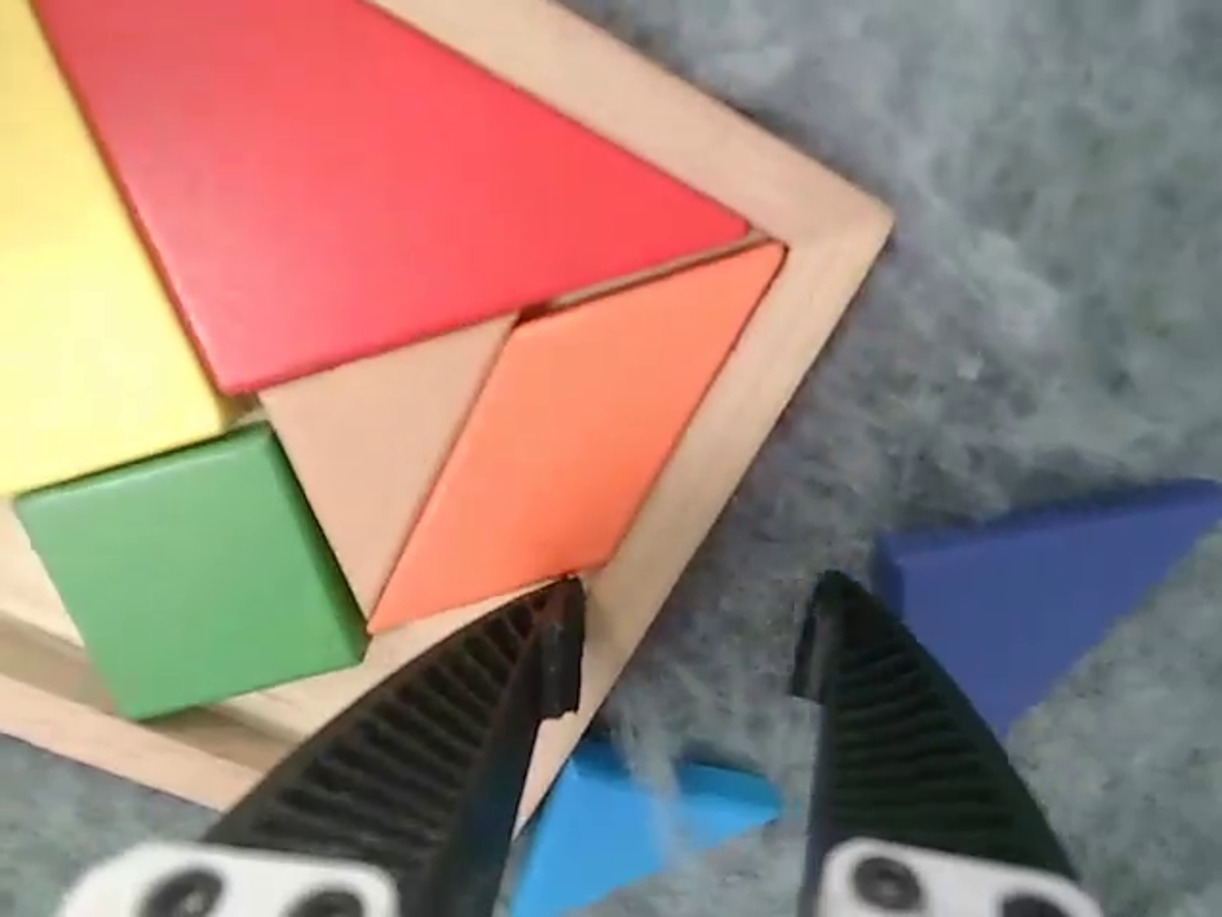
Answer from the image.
depth of the orange parallelogram: 114 mm.
Distance (the orange parallelogram at pixel [590, 428], the yellow triangle at pixel [79, 344]): 66 mm.
the green square width (real): 38 mm.
